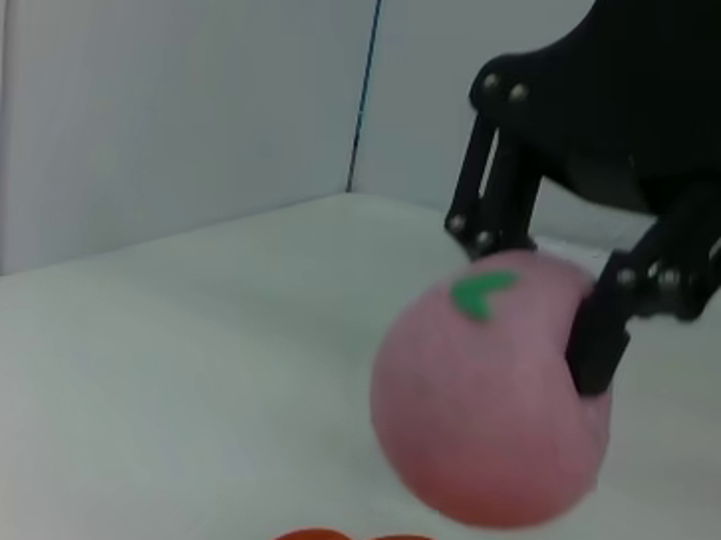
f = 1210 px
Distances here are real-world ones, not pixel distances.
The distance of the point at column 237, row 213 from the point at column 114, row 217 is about 0.128 meters.
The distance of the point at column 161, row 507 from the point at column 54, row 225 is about 0.268 meters.
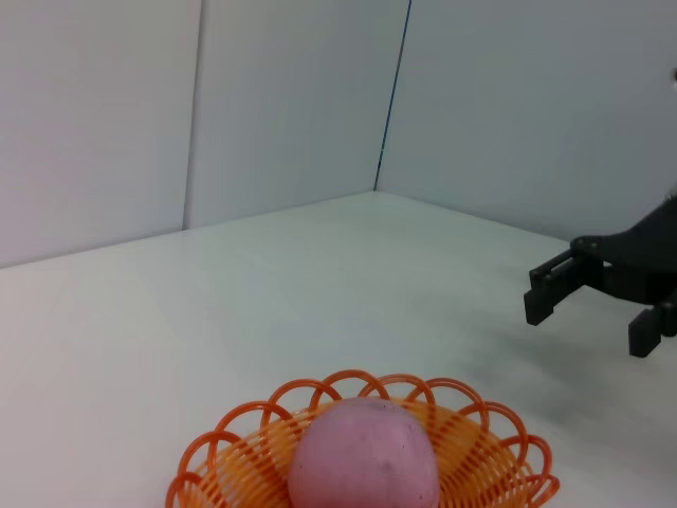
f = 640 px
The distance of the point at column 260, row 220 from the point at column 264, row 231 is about 0.038 meters.
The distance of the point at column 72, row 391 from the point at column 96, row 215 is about 0.218 meters.
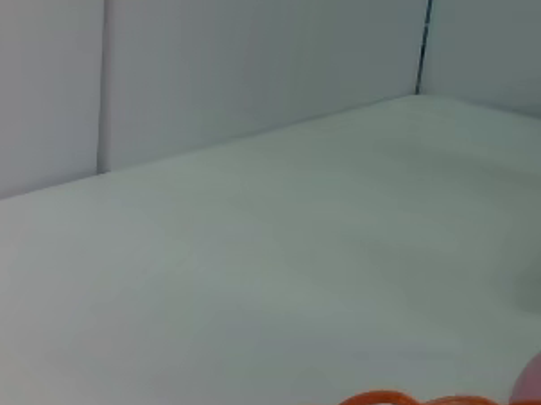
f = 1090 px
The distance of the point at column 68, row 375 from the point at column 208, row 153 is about 0.306 meters.
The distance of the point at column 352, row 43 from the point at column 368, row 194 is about 0.196 meters.
